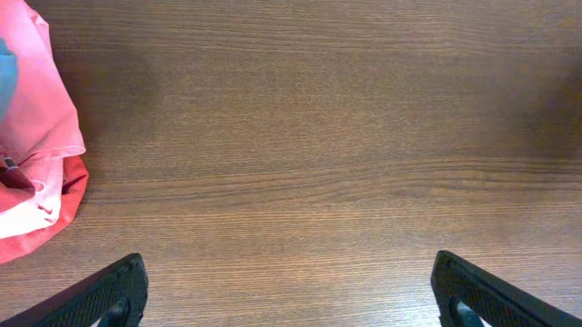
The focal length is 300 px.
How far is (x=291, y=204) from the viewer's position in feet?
0.984

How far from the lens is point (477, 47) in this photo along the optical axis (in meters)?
0.361

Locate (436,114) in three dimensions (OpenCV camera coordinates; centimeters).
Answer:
(16.5, -5.7, 33.6)

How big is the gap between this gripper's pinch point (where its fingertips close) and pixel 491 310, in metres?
0.055

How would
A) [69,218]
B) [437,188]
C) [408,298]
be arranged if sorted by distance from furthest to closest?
[437,188] → [408,298] → [69,218]

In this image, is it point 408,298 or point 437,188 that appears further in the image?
point 437,188

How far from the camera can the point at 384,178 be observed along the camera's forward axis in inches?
12.39

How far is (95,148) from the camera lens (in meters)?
0.294

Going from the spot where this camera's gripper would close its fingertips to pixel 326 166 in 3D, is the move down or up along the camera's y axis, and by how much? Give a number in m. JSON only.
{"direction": "up", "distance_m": 0.031}

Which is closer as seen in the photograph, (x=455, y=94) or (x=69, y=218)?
(x=69, y=218)

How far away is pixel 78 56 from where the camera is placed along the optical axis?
31.1 centimetres

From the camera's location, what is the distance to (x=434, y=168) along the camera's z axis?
0.322 metres

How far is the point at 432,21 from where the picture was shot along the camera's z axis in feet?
1.188

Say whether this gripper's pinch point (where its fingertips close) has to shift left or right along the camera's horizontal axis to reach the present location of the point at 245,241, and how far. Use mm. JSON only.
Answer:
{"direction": "left", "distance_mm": 44}

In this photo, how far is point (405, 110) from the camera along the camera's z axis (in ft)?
1.095

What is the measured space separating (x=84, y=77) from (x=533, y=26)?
539 mm

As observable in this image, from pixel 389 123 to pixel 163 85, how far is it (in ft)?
0.818

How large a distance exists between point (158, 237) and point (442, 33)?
1.303 feet

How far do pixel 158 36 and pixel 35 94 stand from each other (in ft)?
0.428

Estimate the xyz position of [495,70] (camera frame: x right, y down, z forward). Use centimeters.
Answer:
(24.8, -11.5, 35.6)

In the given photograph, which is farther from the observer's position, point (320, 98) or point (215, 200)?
point (320, 98)

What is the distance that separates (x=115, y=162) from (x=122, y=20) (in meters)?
0.162

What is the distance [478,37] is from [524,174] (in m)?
0.176

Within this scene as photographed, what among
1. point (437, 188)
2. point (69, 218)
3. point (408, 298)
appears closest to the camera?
point (69, 218)

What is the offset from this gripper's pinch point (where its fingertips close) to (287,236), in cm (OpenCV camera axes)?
(-0.3, 3.8, 19.8)

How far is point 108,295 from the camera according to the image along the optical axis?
0.076 m

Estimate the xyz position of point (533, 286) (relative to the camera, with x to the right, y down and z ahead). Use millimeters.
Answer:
(253, 128, 306)
